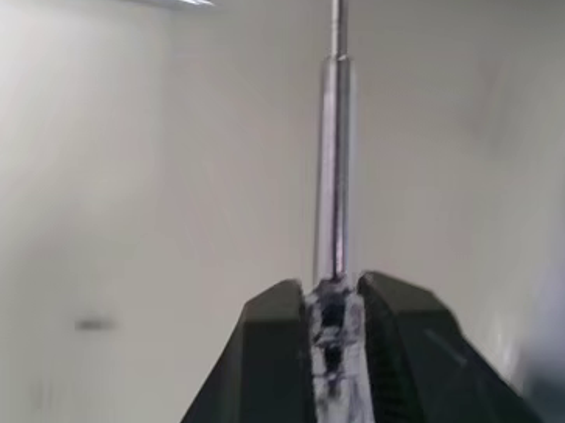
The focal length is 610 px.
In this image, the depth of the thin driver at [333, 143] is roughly 13.3 cm.
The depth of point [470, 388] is 6.7 cm.
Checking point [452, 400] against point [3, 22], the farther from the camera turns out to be point [3, 22].
